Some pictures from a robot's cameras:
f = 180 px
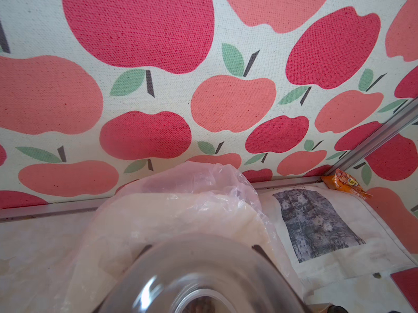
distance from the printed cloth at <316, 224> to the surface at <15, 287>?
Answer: 653 millimetres
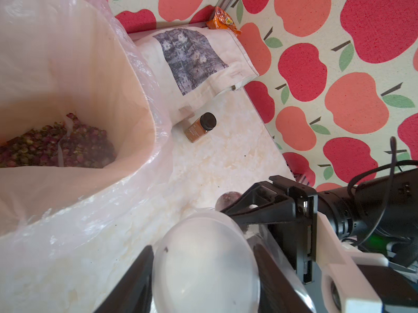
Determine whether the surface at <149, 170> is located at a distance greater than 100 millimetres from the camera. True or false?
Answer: true
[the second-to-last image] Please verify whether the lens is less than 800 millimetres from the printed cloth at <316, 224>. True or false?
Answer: true
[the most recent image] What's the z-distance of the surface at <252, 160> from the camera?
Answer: 651 millimetres
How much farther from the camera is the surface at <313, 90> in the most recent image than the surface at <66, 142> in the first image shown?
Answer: 298 millimetres
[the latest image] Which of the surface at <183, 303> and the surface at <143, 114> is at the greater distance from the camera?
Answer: the surface at <143, 114>
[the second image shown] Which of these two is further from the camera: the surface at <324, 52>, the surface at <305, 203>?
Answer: the surface at <324, 52>
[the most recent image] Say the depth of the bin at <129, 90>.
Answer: 207 millimetres
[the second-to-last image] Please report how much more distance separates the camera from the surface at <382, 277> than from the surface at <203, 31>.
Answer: 140 millimetres
